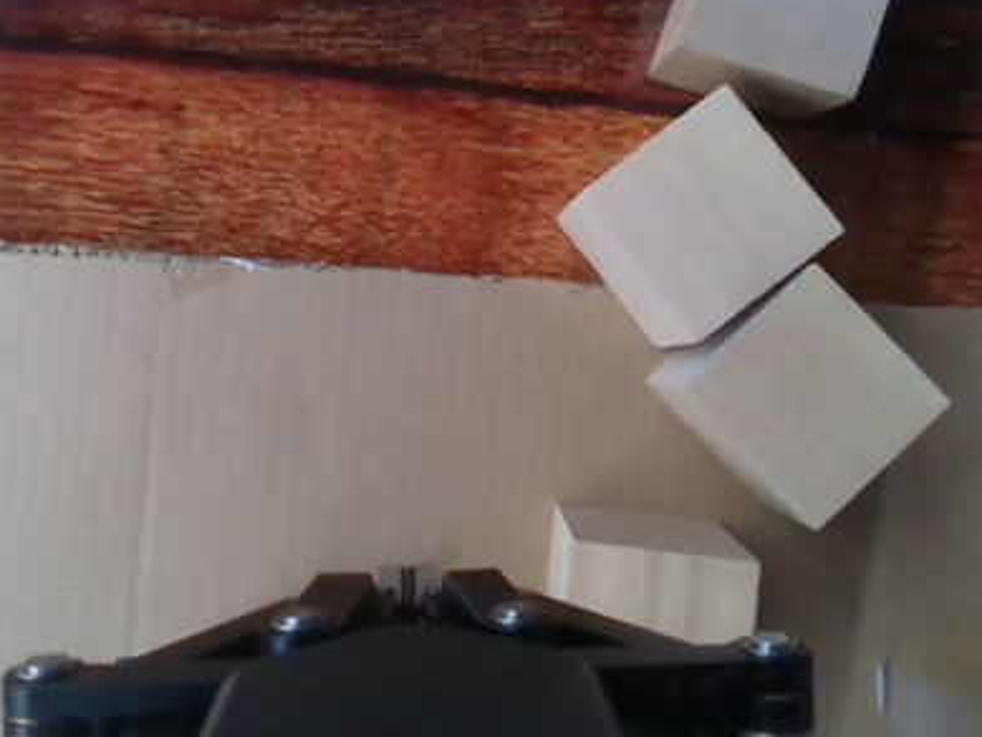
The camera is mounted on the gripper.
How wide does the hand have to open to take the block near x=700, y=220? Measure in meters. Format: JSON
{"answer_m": 0.073}
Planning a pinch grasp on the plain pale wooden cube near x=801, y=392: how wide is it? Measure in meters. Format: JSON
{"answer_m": 0.064}
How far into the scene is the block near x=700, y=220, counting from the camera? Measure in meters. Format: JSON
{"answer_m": 0.363}
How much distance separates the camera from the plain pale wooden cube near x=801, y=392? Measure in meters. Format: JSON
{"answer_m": 0.358}
